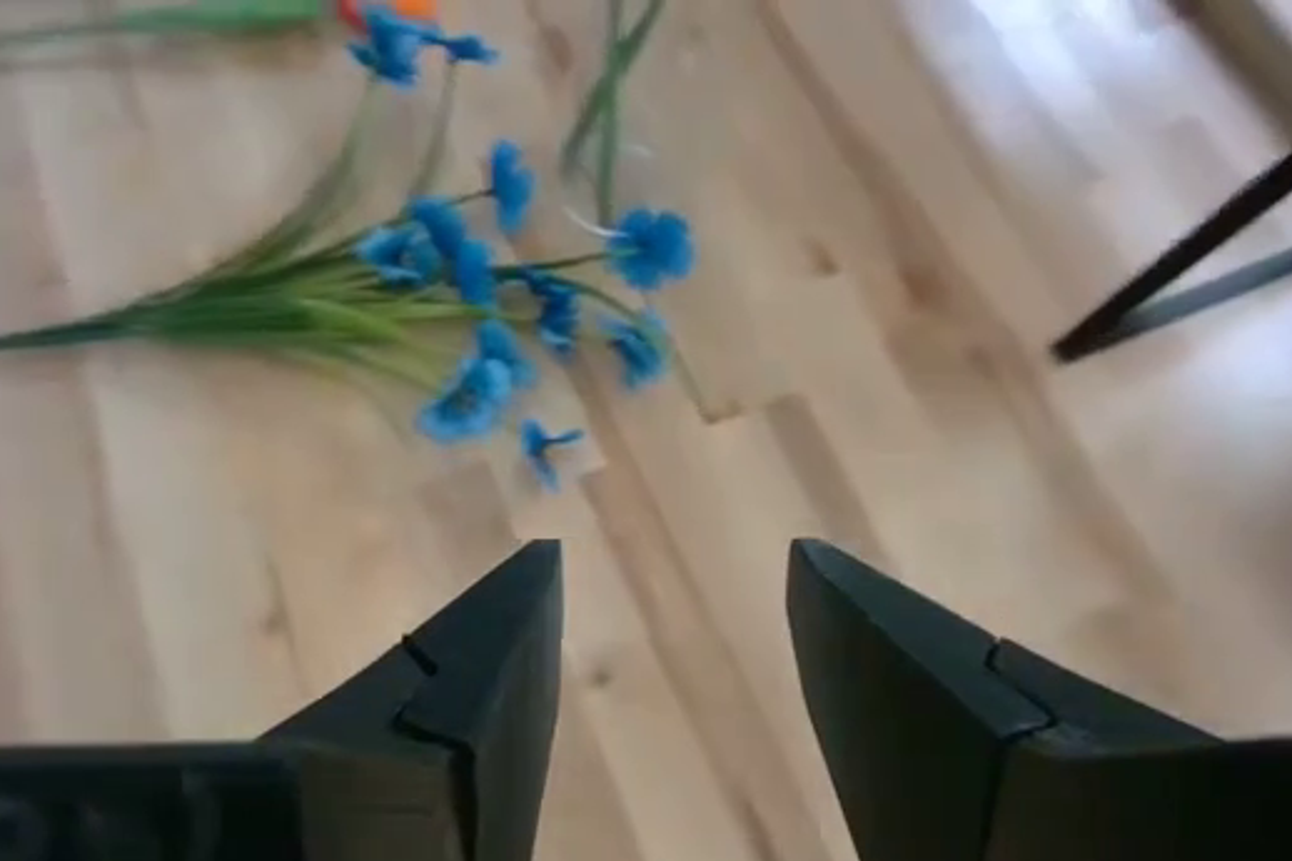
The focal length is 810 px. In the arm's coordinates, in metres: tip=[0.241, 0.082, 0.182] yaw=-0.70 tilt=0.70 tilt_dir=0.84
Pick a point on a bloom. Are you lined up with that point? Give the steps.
Bloom: at (652, 240)
Going straight down, the gripper lands at: (634, 677)
Offset right in the image ≈ 0.007 m
Offset up in the image ≈ 0.176 m
Image right, in the arm's axes = (cos(yaw), sin(yaw)) = (cos(-0.70), sin(-0.70)) = (0.765, -0.644)
Image up, in the arm's axes = (-sin(yaw), cos(yaw)) = (0.644, 0.765)
Move = offset right × image right + offset up × image up = 0.007 × (0.765, -0.644) + 0.176 × (0.644, 0.765) = (0.119, 0.130) m
New position = tip + move = (0.241, 0.082) + (0.119, 0.130) = (0.360, 0.212) m
Distance to move = √(0.119² + 0.130²) = 0.176 m
Lined up (within 0.02 m)? 0.176 ≥ 0.02, so no
